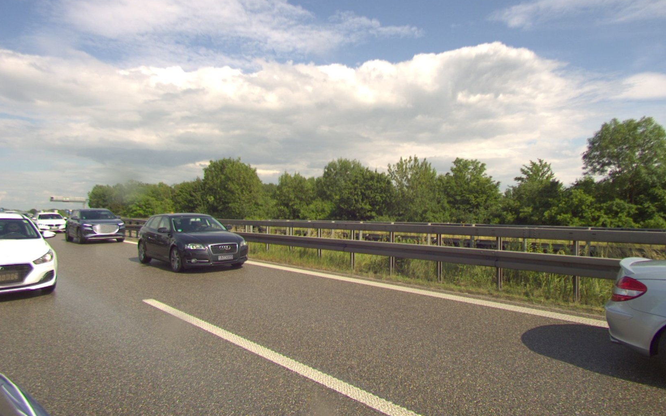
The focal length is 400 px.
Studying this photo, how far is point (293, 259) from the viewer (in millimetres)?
11408

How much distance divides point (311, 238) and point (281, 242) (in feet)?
3.21

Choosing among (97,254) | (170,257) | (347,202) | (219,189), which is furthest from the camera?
(219,189)

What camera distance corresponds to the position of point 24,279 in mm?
7185

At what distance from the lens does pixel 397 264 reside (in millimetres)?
9844

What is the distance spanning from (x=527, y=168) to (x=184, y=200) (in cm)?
5812

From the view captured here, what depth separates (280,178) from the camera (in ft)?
182

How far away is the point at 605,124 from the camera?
28.5m

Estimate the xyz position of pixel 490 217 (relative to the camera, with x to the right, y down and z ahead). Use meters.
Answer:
(13.94, 0.81, 35.31)

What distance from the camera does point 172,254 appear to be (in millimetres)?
9992

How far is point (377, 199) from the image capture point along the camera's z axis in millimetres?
44960

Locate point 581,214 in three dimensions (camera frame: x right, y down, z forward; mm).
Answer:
(17723, 472, 28149)

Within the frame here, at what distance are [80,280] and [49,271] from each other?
1.56m

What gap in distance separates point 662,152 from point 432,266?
1043 inches

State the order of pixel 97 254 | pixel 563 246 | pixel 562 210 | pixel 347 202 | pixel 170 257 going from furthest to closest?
pixel 347 202
pixel 562 210
pixel 97 254
pixel 170 257
pixel 563 246

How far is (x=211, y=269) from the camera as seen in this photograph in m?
10.1

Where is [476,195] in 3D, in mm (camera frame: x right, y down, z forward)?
(13583, -1190, 37640)

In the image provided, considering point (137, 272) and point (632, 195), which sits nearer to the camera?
point (137, 272)

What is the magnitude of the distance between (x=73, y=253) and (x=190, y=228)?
632cm

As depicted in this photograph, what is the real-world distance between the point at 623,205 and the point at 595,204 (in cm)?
167

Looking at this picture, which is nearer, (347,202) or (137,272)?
(137,272)

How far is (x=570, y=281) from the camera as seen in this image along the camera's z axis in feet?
24.2

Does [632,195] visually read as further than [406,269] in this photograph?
Yes
